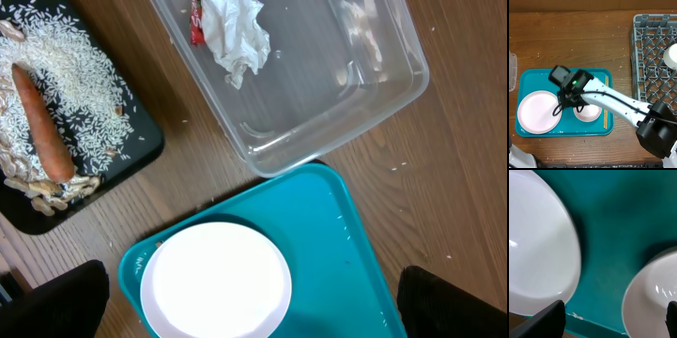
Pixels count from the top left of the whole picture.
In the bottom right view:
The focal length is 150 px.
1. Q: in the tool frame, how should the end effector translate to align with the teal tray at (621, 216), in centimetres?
The alignment correction needed for the teal tray at (621, 216) in the gripper frame is 0.6 cm right and 4.1 cm up.
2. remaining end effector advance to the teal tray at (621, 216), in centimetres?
The forward offset of the teal tray at (621, 216) from the gripper's fingertips along the tool axis is 8.1 cm.
